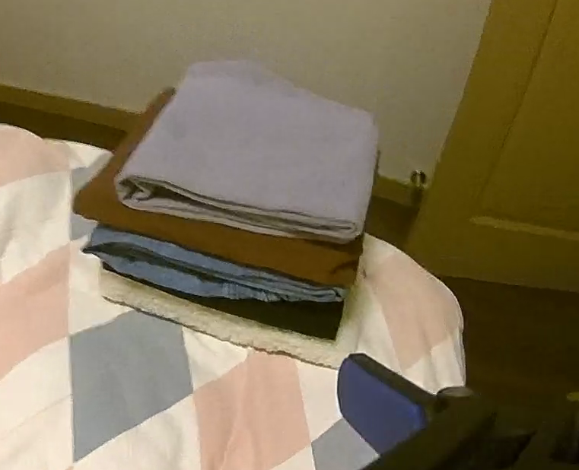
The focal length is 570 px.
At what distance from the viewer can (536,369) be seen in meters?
1.361

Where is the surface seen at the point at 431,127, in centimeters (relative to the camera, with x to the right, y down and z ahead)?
(41.5, -30.0, 157.9)

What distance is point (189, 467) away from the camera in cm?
48.8

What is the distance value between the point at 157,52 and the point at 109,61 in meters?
0.166

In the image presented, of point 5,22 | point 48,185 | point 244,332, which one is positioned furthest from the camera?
point 5,22

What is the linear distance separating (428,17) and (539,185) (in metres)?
0.502

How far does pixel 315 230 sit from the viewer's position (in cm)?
47.1

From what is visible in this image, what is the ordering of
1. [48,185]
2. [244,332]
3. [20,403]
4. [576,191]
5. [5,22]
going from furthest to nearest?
[5,22] > [576,191] > [48,185] > [244,332] > [20,403]

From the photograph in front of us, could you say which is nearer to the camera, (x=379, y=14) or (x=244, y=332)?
(x=244, y=332)

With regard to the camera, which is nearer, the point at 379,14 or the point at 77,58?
the point at 379,14

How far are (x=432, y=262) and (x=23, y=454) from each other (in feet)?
4.023

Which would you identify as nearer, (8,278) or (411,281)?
(8,278)

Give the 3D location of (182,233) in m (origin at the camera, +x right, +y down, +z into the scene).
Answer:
(-0.094, -0.001, 0.490)

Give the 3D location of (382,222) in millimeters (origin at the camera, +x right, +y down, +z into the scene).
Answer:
(274, -36, 1652)

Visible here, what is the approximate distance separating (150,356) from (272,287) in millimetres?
152

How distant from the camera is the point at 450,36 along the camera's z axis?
1.387 meters

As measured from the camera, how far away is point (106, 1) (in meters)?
1.474

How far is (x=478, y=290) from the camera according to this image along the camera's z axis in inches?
59.65

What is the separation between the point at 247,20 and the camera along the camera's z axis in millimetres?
1464

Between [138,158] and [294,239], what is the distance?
0.509ft

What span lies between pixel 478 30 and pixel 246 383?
117.5 cm

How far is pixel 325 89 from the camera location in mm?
1569

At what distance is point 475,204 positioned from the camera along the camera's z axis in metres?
1.356
